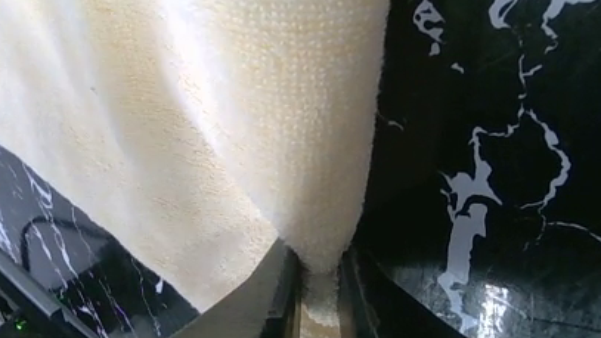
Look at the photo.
From the fingertips, the distance to the towel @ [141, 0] comes to 3 inches.
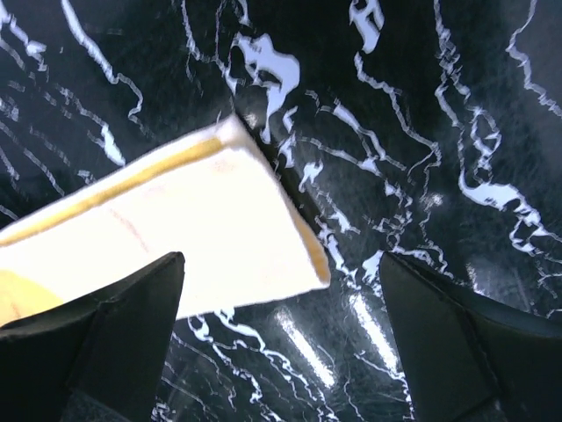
From the fingertips, the distance to the pale yellow towel @ [204, 197] comes to 4 inches.
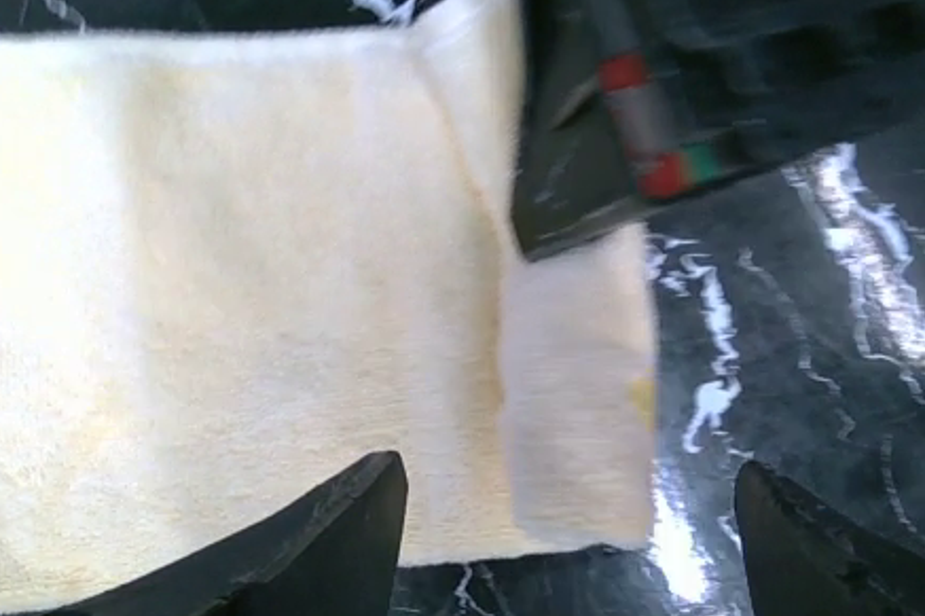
From the fingertips, the distance to the towel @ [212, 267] comes to 5 inches.
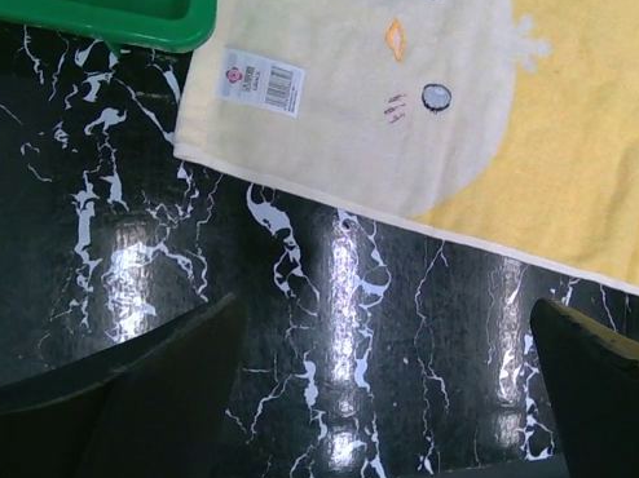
From the fingertips, the distance to the small white label comes to 8 inches.
